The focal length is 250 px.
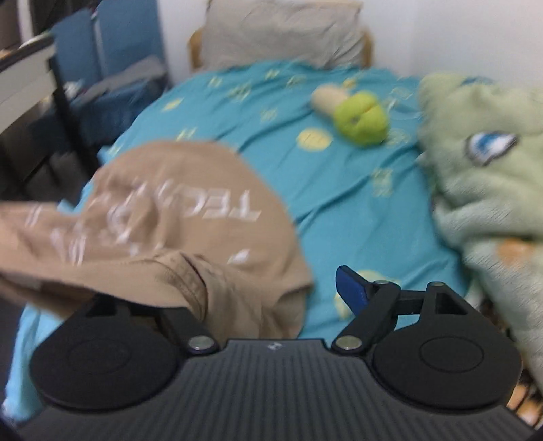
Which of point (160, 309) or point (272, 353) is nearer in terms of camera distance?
point (272, 353)

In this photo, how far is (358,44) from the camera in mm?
866

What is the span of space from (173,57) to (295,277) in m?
1.32

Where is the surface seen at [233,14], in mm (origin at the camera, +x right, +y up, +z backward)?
(-172, 797, -788)

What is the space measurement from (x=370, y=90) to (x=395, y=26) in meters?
0.64

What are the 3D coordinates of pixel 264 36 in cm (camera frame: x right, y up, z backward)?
(-4.2, 68.7, -82.4)

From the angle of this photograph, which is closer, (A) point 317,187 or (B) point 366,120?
(A) point 317,187

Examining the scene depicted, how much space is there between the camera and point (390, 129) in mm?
521

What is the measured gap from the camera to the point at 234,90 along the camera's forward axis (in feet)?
2.11

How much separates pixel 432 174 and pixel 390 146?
5.36 inches

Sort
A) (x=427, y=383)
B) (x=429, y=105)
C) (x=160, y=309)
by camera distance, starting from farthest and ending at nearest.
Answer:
1. (x=429, y=105)
2. (x=160, y=309)
3. (x=427, y=383)

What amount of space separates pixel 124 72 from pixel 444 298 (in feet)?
4.73

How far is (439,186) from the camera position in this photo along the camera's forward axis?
327mm

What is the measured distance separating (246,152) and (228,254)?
24.7 cm

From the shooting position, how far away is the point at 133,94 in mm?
815

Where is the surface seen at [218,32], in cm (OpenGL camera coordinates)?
(-23.2, 72.7, -82.6)

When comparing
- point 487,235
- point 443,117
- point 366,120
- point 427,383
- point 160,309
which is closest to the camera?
point 427,383

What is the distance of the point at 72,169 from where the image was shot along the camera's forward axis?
1147mm

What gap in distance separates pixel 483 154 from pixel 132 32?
146.9 cm

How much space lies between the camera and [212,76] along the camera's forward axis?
30.44 inches

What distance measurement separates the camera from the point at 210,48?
2.860 ft

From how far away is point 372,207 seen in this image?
1.126 feet

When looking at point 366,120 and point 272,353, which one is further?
point 366,120
